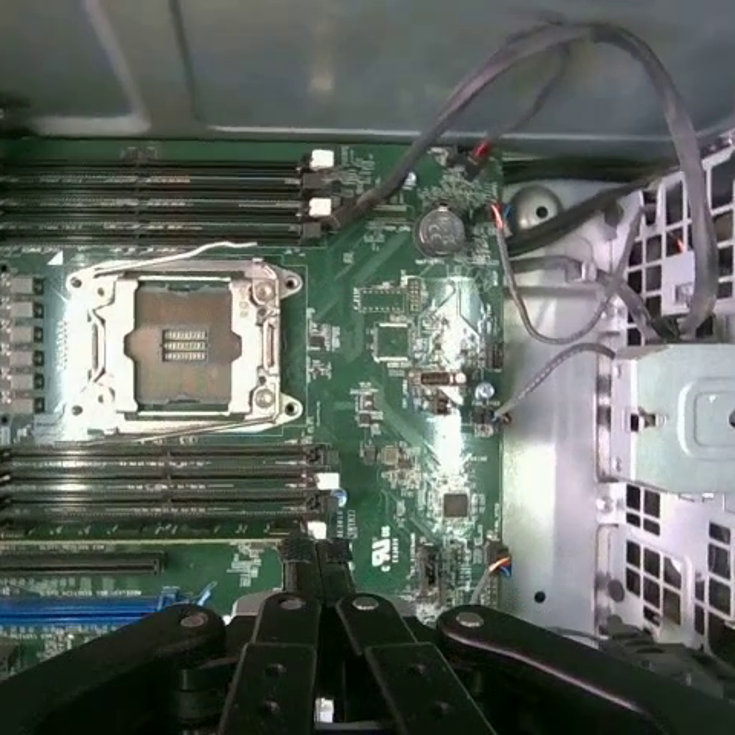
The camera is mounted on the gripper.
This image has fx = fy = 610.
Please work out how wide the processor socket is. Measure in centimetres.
9 centimeters.
